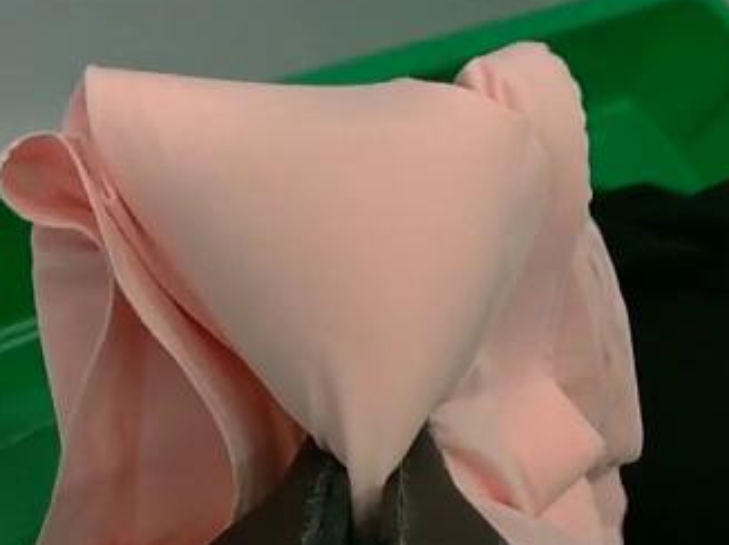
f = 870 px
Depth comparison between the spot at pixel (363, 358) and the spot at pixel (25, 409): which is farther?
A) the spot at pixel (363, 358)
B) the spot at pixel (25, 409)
B)

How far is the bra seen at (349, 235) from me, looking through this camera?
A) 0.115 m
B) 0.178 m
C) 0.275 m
A)

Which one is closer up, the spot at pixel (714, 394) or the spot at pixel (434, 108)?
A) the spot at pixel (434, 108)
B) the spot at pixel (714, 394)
A)

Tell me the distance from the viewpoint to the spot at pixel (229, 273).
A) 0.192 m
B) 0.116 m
B)

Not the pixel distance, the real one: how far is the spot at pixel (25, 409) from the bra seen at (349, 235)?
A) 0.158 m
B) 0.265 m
A)

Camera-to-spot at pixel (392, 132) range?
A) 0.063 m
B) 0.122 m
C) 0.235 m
B)

